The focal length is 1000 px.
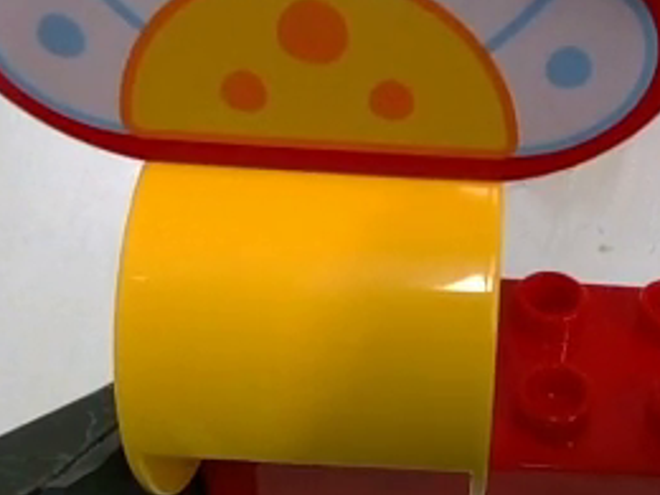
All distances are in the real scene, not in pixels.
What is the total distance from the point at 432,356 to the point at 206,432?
2.2 centimetres

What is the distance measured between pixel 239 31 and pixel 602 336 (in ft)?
0.213

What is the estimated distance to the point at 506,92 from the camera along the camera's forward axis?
0.084 m

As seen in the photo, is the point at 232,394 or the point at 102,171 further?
the point at 102,171

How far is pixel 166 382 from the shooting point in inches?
3.60

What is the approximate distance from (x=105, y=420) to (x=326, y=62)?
4.6cm

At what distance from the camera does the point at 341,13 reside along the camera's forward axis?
0.082 metres

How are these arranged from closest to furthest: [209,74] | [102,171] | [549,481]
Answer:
1. [209,74]
2. [549,481]
3. [102,171]

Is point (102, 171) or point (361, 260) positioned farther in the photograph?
point (102, 171)

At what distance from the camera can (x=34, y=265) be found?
36.3 centimetres

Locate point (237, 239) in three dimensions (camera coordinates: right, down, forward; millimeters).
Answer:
(-8, -1, 89)

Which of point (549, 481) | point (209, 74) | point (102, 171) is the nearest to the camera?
point (209, 74)

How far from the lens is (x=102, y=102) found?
91 millimetres

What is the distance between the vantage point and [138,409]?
9.4 cm

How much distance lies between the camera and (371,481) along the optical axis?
0.113m

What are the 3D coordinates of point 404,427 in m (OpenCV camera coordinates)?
(0.007, 0.016, 0.089)

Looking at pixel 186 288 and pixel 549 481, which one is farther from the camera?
pixel 549 481

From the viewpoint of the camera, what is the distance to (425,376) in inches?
3.41

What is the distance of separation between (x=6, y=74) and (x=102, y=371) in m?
0.282

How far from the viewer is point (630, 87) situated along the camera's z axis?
8.2 cm

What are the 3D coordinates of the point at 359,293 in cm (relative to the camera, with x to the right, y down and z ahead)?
(0.3, 0.4, 8.7)
